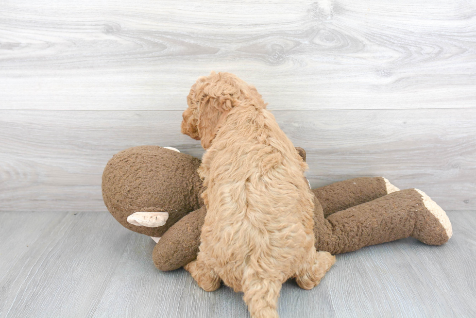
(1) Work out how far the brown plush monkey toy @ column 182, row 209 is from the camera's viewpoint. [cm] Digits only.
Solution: 62.1
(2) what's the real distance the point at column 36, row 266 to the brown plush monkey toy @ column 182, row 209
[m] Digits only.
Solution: 0.265
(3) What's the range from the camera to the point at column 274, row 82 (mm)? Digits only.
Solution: 713
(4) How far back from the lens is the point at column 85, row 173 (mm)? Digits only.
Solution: 784
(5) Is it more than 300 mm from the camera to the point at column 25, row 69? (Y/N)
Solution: Y
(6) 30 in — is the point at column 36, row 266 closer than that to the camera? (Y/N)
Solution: Y
